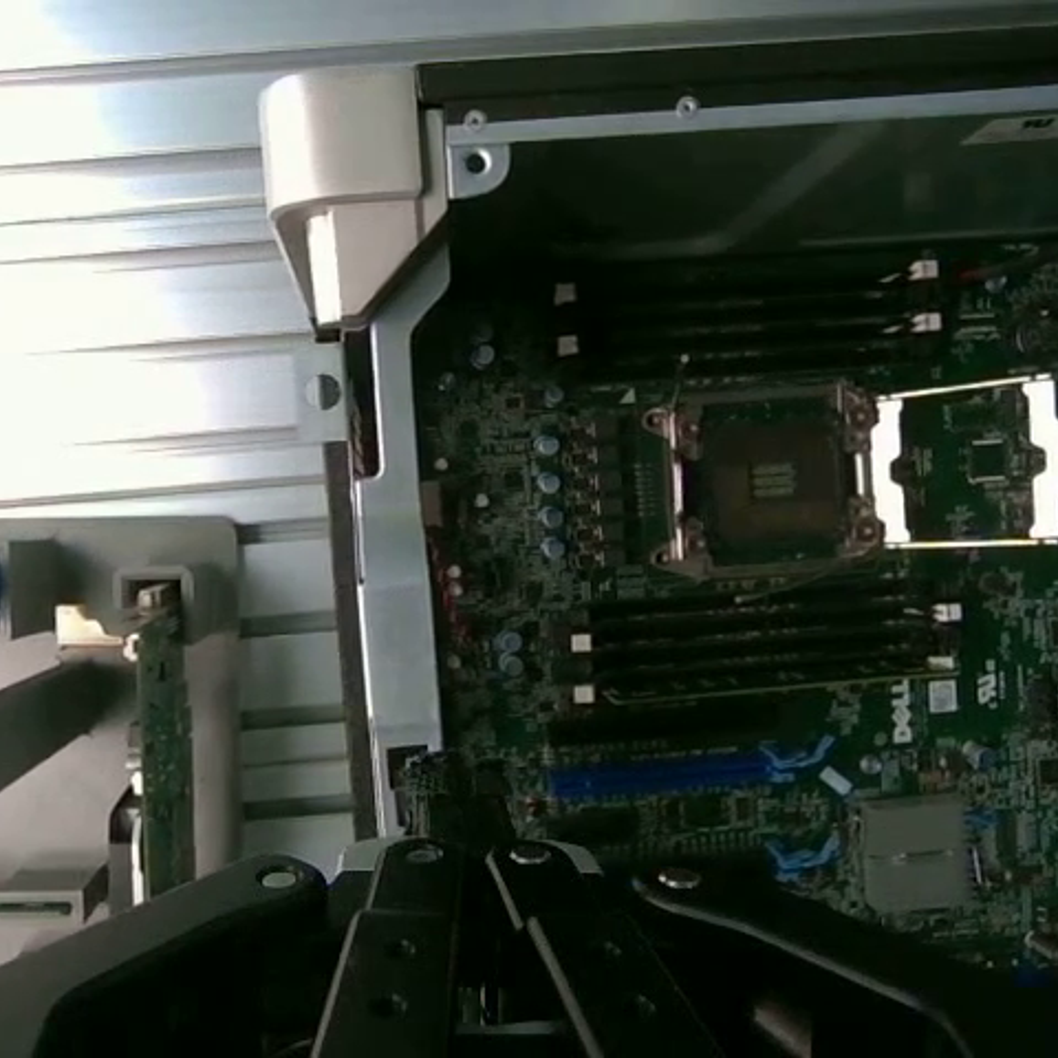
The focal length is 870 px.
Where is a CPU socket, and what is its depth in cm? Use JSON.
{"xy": [770, 463], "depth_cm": 35.1}
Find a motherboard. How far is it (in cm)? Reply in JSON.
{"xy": [770, 527], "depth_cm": 35.1}
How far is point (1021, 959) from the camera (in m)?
0.361
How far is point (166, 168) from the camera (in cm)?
36.4
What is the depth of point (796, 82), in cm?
20.2
